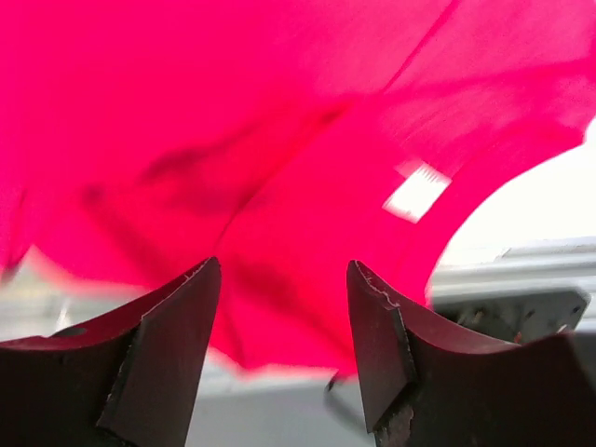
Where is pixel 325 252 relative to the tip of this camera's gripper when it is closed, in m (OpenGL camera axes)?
(0.024, 0.001, -0.083)

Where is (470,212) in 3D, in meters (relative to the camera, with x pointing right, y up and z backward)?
(0.111, 0.011, -0.235)

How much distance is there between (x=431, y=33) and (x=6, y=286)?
0.283 metres

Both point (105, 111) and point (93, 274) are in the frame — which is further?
point (93, 274)

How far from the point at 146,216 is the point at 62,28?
3.78 inches

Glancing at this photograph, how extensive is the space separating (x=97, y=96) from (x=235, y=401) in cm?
25.3

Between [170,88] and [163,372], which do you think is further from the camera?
[170,88]

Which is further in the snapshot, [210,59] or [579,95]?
[579,95]

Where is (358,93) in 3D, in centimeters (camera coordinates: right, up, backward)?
(3.0, 6.8, -18.1)

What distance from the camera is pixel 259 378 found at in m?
0.294

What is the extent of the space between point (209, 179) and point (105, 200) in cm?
5.8

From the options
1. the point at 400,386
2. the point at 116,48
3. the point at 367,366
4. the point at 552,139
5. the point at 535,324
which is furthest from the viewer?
the point at 535,324

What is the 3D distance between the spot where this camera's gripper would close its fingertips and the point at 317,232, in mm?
75

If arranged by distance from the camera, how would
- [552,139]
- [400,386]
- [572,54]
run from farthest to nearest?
[552,139] → [572,54] → [400,386]

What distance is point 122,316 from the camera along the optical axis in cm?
8.7

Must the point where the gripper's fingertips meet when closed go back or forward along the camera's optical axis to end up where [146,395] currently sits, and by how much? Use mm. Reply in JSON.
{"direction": "back", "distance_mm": 70}

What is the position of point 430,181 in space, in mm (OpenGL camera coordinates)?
(80, 29, -219)

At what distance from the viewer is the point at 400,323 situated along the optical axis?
83 mm

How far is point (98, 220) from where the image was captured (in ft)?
0.661

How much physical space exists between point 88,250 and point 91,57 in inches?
4.10

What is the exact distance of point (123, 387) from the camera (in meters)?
0.069

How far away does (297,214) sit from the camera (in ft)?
0.699

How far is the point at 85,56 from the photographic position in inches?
6.26

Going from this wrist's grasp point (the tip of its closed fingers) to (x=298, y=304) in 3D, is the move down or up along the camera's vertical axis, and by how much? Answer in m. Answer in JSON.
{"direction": "down", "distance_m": 0.034}

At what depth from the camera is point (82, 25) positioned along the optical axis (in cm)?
15.2

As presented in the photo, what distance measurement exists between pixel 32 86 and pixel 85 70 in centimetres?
2.5

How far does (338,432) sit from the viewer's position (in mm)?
350
